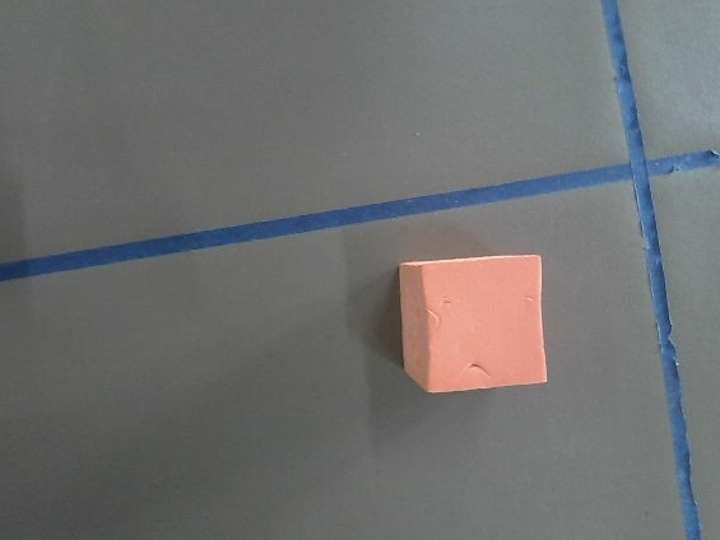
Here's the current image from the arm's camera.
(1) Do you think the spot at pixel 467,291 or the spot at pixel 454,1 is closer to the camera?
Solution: Of the spot at pixel 467,291 and the spot at pixel 454,1, the camera is closer to the spot at pixel 467,291.
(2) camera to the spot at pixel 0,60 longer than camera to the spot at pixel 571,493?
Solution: No.
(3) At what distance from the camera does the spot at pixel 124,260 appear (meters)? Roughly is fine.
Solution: Relative to the camera, the spot at pixel 124,260 sits at a depth of 0.30 metres.
